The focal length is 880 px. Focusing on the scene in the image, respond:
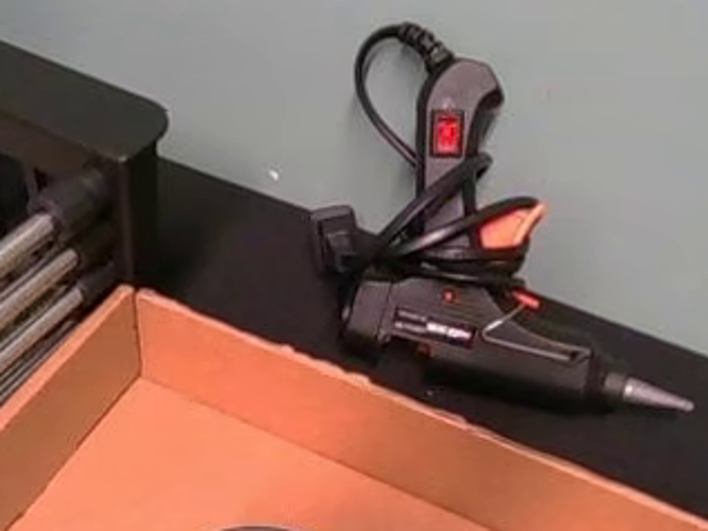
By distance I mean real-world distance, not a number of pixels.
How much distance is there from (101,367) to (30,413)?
0.03 meters

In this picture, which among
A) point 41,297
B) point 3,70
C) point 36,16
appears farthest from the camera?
point 36,16

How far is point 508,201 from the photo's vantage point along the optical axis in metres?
0.31

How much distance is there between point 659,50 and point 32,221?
0.20m

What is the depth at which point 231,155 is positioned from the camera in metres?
0.39

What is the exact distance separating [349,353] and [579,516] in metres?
0.11

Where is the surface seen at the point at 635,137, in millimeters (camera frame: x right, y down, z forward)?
(95, -42, 304)

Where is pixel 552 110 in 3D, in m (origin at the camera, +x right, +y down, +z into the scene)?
(0.068, -0.052, 0.311)

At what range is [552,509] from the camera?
0.26 metres

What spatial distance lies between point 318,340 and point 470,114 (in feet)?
0.32

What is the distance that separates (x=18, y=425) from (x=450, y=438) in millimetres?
123

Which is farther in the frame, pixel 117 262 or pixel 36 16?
pixel 36 16

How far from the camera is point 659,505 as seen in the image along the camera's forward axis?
23.9cm

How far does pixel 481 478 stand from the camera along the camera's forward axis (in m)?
0.26

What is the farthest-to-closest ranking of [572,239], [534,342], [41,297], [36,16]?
[36,16]
[572,239]
[534,342]
[41,297]

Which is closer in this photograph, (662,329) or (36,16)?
(662,329)

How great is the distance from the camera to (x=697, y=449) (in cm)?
30.8

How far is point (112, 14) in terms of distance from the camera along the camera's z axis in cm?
37.6

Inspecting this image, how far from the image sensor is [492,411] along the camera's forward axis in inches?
12.28

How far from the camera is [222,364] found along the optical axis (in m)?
0.28

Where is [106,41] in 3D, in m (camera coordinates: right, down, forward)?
(-0.106, -0.094, 0.386)

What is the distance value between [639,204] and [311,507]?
0.518ft
